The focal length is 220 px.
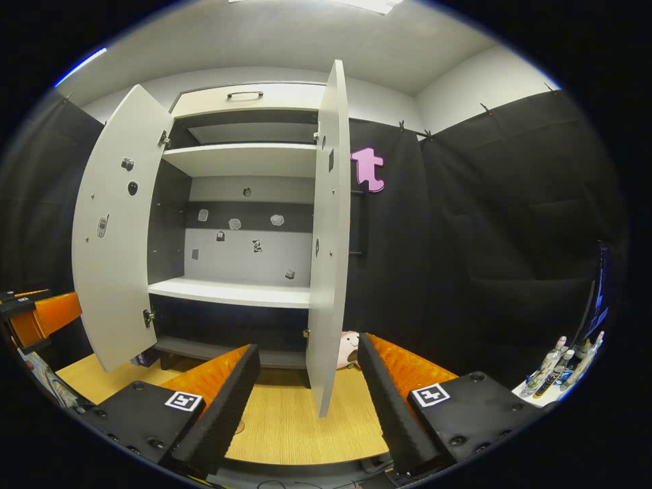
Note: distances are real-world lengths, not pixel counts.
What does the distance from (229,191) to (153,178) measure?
36.7 centimetres

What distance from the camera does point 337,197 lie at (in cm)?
30.3

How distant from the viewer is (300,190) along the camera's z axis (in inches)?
33.86

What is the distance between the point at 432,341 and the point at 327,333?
1100mm

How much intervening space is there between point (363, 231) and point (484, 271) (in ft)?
2.26

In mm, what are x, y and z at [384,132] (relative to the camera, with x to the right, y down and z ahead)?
(397, -815, 1197)

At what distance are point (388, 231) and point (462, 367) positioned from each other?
97.8cm

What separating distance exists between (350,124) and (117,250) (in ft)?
4.42

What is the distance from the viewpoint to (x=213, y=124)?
0.60 meters

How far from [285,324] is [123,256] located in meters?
0.68

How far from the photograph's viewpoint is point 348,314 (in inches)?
42.32

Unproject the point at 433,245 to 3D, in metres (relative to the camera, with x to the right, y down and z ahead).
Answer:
(0.637, 0.003, 1.176)

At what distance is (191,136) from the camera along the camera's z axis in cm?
64.1

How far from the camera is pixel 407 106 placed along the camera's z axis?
1573 mm

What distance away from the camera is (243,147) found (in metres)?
0.54

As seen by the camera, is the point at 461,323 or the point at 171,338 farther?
the point at 461,323

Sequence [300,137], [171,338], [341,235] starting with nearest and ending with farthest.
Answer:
[341,235] < [171,338] < [300,137]

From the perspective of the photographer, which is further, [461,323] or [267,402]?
[461,323]

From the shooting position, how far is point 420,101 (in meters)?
1.53

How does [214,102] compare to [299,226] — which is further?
[299,226]

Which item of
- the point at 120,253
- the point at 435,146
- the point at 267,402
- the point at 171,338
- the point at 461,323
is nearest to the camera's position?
the point at 120,253

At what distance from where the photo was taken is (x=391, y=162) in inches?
46.08

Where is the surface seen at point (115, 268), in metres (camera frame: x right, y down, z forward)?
(-0.473, 0.059, 0.315)
